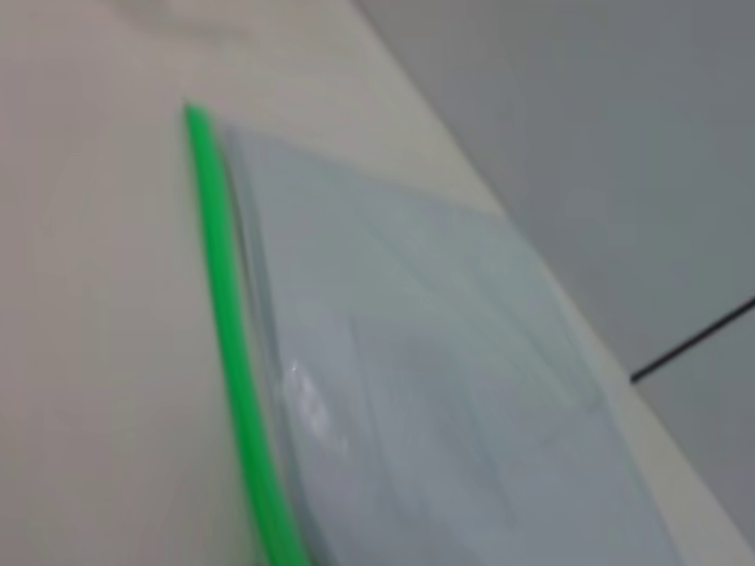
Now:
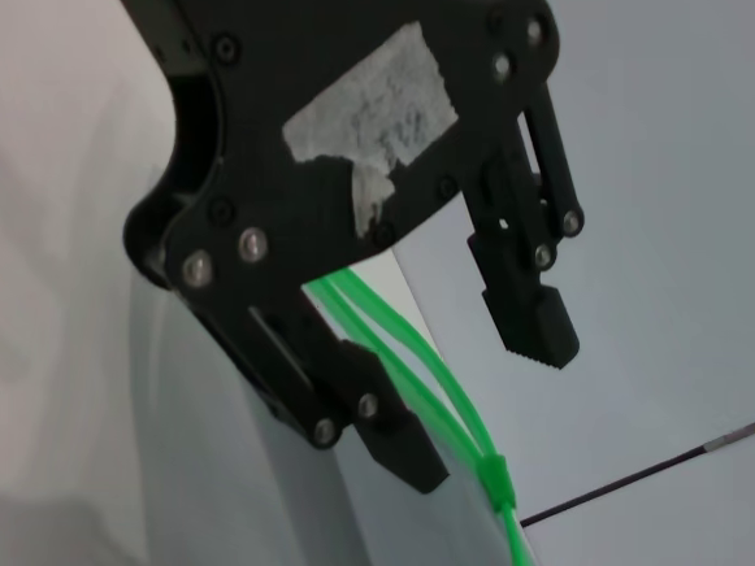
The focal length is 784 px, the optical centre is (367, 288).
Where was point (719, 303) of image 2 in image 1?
out of view
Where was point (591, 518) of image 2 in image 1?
[703, 361]
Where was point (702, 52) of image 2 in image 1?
out of view
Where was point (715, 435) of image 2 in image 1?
out of view
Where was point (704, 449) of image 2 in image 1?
out of view
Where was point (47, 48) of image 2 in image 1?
out of view
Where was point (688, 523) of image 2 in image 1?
out of view
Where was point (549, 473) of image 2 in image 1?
[651, 324]
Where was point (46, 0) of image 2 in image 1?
out of view
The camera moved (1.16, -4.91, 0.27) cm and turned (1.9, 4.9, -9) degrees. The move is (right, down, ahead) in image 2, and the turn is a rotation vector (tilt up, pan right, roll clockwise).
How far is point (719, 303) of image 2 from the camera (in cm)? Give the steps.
Same point in image 1: out of view, so can't triangulate
Depth by eye ~ 40.7 cm
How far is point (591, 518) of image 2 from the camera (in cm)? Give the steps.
Same point in image 1: (703, 361)
Lens distortion: small
Without the rotation = (703, 361) rotated by (-1.9, -4.9, 9) degrees = (611, 430)
Disparity in y = 430 - 518 = -88 px
Pixels from centre = 430 - 288 = 142 px
Depth = (focal length * move down - pixels from centre * move ahead) / disparity = (784 * (-4.91) - 142 * 0.27) / (-88) = (-3849.44 - 38.34) / (-88) = -3887.78 / (-88) = 44.2 cm
